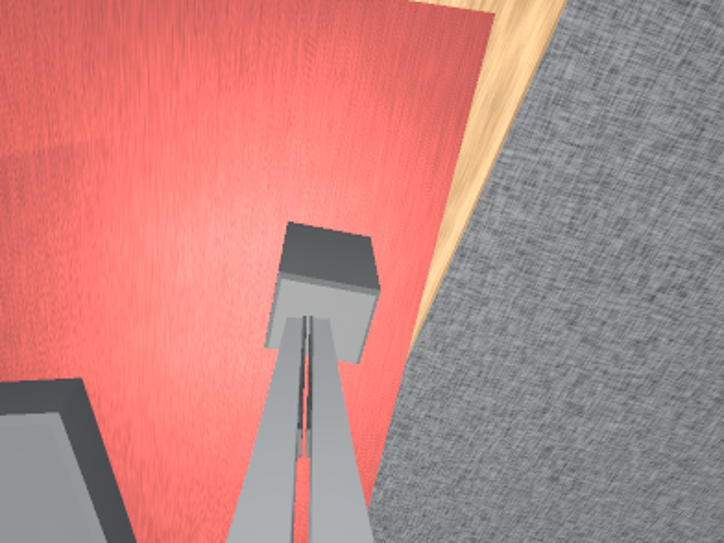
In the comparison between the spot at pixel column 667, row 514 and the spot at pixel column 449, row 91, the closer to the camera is the spot at pixel column 449, row 91.
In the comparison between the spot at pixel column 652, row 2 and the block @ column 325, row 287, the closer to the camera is the block @ column 325, row 287.
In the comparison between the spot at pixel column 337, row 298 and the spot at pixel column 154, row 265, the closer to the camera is the spot at pixel column 337, row 298.
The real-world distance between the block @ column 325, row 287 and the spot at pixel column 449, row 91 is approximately 7.7 cm.
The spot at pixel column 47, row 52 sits 14.6 cm from the camera.
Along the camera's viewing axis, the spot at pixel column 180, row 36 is 14.7 cm out.
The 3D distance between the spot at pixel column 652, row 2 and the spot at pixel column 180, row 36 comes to 100.2 cm.
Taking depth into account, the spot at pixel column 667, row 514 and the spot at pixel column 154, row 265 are 175.3 cm apart.
